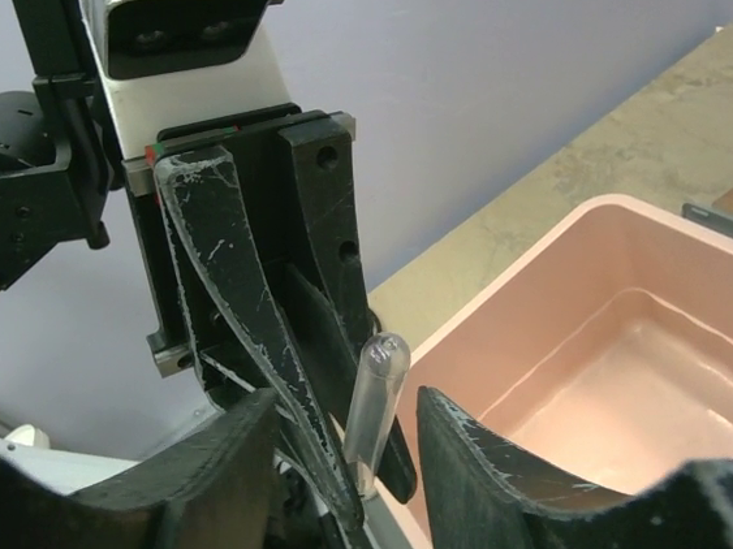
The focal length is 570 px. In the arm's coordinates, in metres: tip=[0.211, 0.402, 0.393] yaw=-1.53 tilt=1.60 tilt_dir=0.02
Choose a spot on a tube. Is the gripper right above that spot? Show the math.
Tube: at (386, 353)
Spot straight below the gripper: (364, 415)
Gap right in the image ≈ 0.018 m
Gap up in the image ≈ -0.002 m
Image right, in the arm's axes = (cos(yaw), sin(yaw)) = (cos(-1.53), sin(-1.53)) = (0.041, -0.999)
Image up, in the arm's axes = (-sin(yaw), cos(yaw)) = (0.999, 0.041)
Move = gap right × image right + gap up × image up = 0.018 × (0.041, -0.999) + (-0.002) × (0.999, 0.041) = (-0.001, -0.018) m
New position = tip + move = (0.211, 0.402) + (-0.001, -0.018) = (0.210, 0.384) m
Length of the move = √((-0.001)² + (-0.018)²) = 0.018 m
Lined up (within 0.02 m)? 0.018 < 0.02, so yes
